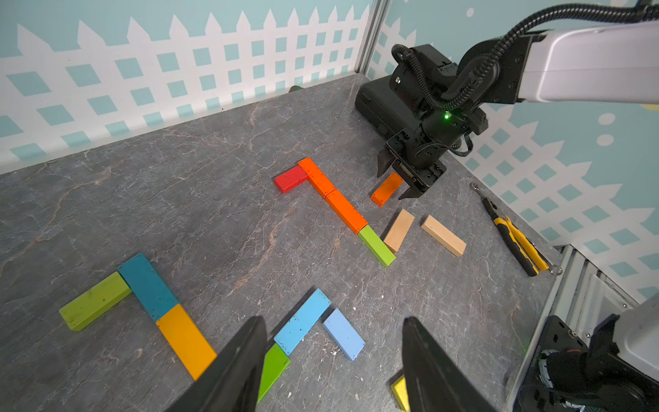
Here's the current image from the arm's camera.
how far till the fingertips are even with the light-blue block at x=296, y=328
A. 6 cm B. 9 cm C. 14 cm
C
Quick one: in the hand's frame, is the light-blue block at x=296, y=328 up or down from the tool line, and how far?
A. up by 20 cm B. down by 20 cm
B
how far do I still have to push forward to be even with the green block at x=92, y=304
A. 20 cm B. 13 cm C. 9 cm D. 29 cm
B
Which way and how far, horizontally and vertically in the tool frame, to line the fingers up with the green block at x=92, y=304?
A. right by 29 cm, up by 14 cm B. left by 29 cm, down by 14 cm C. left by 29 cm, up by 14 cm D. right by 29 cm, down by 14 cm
B
